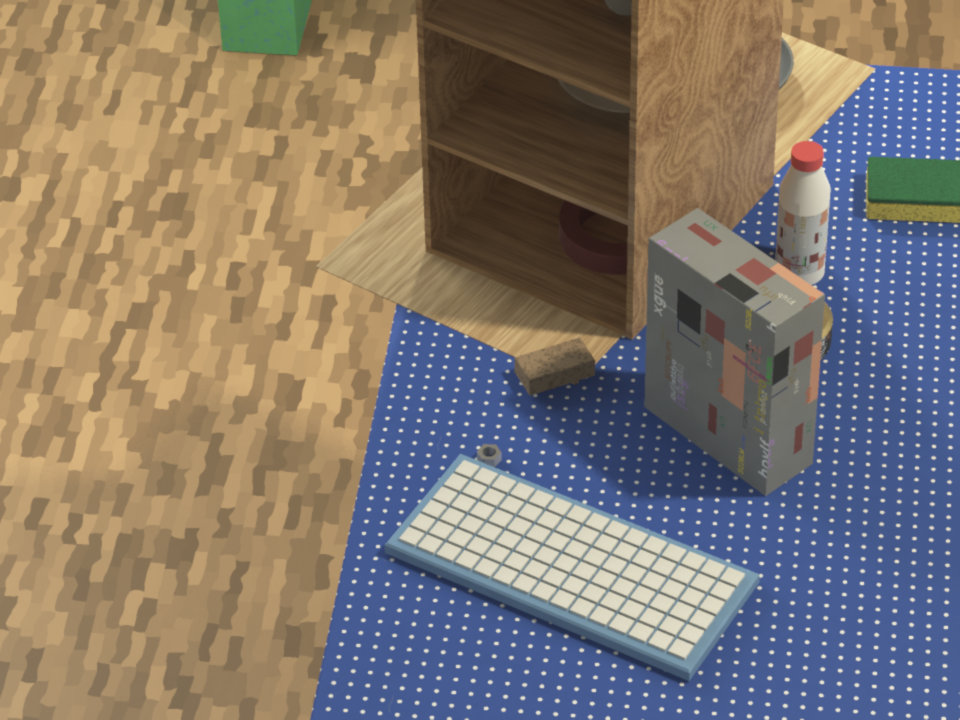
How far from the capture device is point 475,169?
3.17 metres

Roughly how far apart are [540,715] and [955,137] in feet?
2.83

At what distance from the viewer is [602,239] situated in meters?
3.16

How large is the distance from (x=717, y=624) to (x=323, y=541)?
144.7 cm

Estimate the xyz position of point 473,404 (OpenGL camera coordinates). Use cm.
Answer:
(-0.6, -4.1, -301.0)

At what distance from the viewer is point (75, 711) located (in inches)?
156.67

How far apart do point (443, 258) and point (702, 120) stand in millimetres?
304

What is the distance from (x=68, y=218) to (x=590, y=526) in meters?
1.93

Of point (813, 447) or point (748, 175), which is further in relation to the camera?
point (748, 175)

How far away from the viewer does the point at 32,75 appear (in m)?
4.89

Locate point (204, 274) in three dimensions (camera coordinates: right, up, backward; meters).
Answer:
(-0.383, 0.119, -4.556)

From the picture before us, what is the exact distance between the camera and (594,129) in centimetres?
306.8

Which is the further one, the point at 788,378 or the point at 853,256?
the point at 853,256

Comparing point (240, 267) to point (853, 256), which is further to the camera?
point (240, 267)

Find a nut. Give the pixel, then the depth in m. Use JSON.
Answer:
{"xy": [489, 451], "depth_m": 2.959}

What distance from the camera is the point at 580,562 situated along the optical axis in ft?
9.32

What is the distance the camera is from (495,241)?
10.377 feet

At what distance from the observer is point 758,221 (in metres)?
3.19
